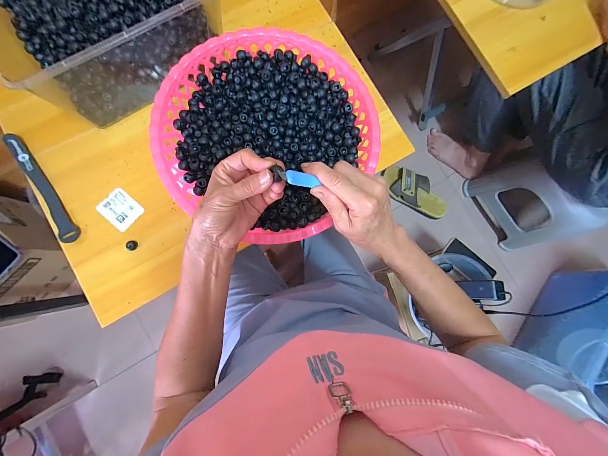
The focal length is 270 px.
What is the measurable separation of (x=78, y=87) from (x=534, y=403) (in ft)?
2.175

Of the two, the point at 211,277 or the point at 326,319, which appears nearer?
the point at 211,277

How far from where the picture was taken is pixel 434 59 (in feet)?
2.801

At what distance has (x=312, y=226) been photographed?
1.181 ft

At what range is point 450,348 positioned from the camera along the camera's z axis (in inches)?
14.47

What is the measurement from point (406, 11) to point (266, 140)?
0.907 meters

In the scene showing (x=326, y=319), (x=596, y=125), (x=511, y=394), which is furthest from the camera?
(x=596, y=125)

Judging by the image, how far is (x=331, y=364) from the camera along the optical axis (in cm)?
24.7

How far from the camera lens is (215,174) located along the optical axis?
0.940 feet

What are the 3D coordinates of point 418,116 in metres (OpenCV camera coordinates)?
(0.449, -0.437, 1.050)

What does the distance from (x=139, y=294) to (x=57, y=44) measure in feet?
1.282

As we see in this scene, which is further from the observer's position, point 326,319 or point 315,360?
point 326,319

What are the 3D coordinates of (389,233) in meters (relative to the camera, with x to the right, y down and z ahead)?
(0.098, 0.006, 0.306)

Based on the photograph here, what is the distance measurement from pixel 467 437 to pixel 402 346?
9.5cm

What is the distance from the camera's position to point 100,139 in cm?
44.6

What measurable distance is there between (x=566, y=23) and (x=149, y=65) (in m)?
0.812

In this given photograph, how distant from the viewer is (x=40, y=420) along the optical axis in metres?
0.736

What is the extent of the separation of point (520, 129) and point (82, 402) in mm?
1548

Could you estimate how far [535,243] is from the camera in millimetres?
906

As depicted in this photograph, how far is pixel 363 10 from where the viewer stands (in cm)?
102.2

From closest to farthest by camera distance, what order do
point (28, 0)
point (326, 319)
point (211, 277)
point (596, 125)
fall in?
point (211, 277) → point (326, 319) → point (28, 0) → point (596, 125)

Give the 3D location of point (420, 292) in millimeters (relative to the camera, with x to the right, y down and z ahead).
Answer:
(145, 80, 334)

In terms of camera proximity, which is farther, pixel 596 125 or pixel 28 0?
pixel 596 125
